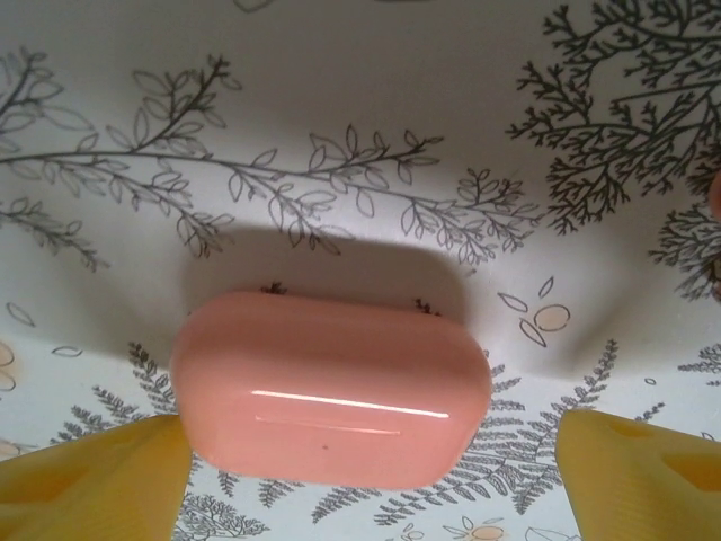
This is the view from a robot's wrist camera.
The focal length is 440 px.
Which of point 21,334 and point 257,318 is at the front, depth-wise?
1. point 257,318
2. point 21,334
1
Estimate the distance that separates point 131,440 and the shut pink case at 332,389.
1. 2.3 inches
2. 1.5 inches
2
distance from point 71,206 to point 274,248?
1. 0.8 inches
2. 1.4 inches
3. 0.5 inches
4. 2.4 inches
2
Where along the depth axis is point 131,440, counting from the camera?
1. 3.0 inches
2. 1.5 inches
1
Estimate depth: point 619,78.
1. 1.3 inches
2. 4.3 inches
3. 2.4 inches
4. 7.8 inches
3
Measure the straight-line distance from point 21,334 to point 257,318.
1. 2.4 inches
2. 3.4 inches
1
